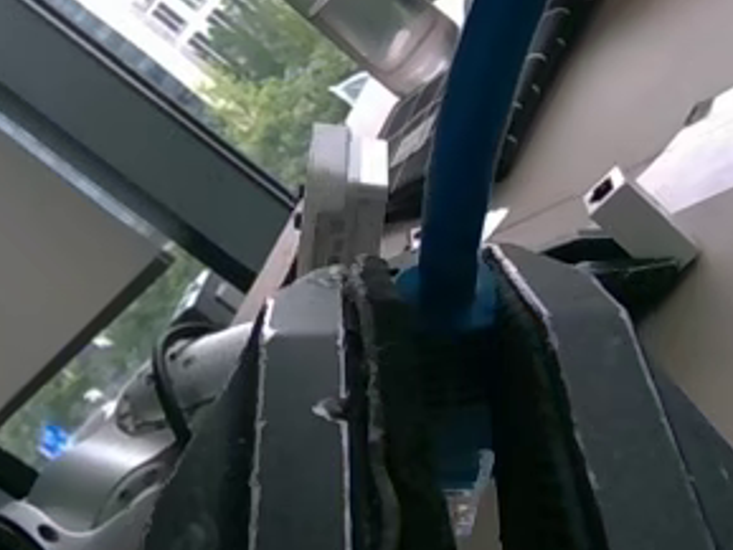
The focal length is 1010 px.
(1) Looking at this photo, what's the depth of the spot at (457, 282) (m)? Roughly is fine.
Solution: 0.09 meters
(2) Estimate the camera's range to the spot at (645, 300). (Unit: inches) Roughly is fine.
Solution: 13 inches
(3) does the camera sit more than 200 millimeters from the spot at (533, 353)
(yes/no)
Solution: No
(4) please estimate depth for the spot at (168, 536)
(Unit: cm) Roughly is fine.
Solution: 7 centimeters
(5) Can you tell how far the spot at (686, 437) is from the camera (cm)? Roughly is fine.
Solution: 7 centimeters
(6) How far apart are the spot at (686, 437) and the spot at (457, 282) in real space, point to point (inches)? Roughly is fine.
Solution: 1 inch
